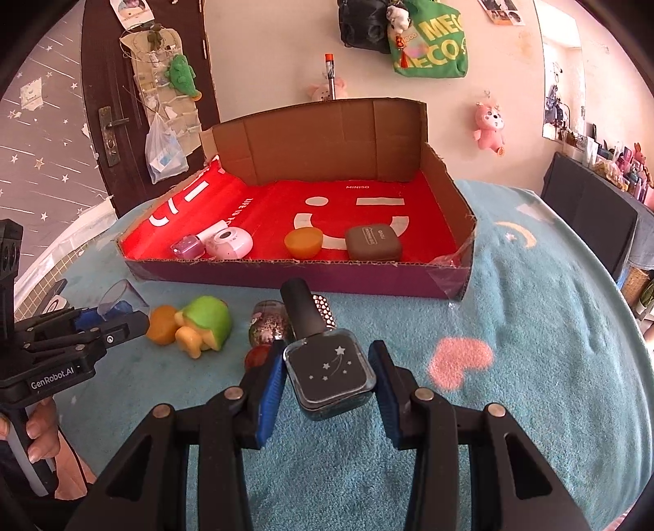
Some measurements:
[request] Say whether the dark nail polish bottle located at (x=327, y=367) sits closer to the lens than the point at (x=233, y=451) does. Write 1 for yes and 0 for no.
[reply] 0
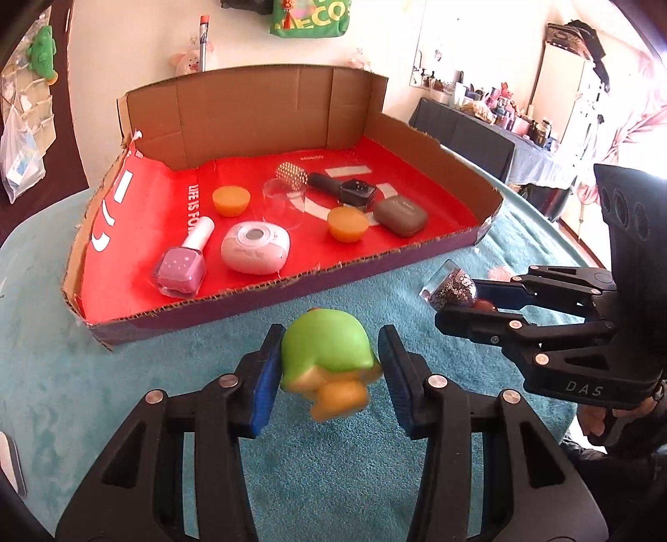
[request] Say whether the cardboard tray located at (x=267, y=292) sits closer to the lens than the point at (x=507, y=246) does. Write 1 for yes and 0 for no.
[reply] 1
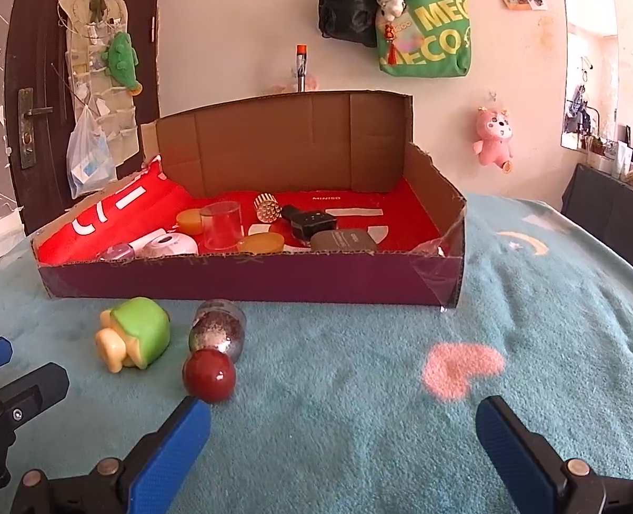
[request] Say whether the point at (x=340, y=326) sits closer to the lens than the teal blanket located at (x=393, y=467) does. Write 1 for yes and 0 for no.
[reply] 0
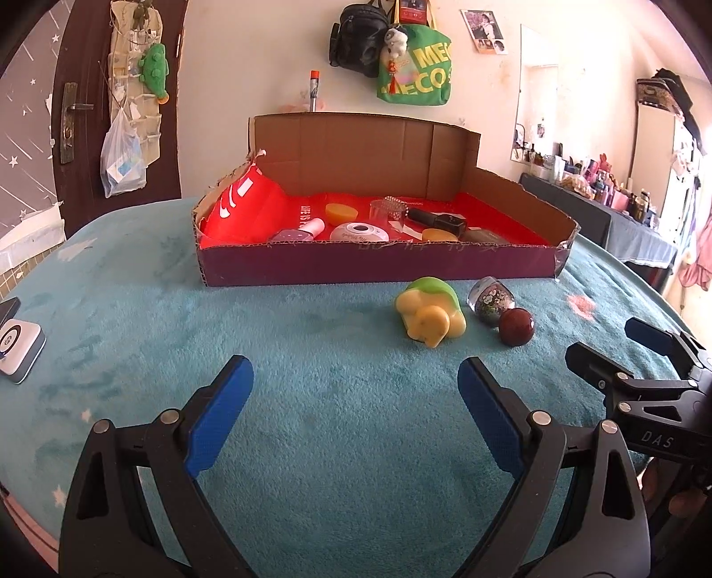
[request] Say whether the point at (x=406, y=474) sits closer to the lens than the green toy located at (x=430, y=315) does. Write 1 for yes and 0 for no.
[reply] 1
